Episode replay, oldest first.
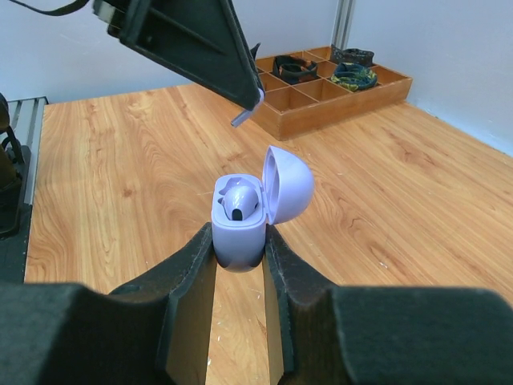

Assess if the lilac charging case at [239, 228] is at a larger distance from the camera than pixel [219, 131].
no
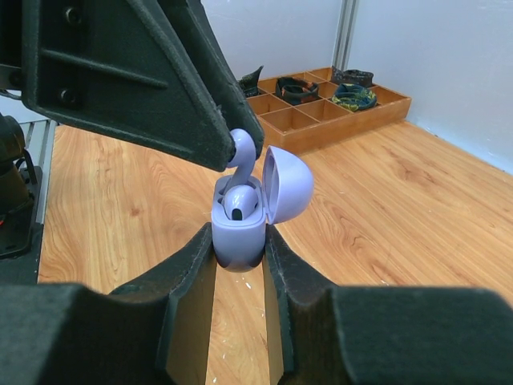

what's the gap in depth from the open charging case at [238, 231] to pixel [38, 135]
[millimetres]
~499 millimetres
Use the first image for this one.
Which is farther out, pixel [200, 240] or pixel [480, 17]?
pixel [480, 17]
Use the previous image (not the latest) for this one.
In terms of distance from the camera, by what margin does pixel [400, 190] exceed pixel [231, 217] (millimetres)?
~327 millimetres
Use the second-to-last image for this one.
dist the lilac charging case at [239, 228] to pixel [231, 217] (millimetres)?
~5 millimetres
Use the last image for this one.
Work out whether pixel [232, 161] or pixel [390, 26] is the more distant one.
pixel [390, 26]
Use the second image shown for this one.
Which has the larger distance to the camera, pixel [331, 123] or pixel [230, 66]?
pixel [230, 66]
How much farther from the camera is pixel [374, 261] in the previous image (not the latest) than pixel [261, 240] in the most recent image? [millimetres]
229 millimetres
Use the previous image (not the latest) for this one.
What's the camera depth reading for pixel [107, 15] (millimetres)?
~163 millimetres
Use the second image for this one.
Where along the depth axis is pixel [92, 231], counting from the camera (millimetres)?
~400 millimetres
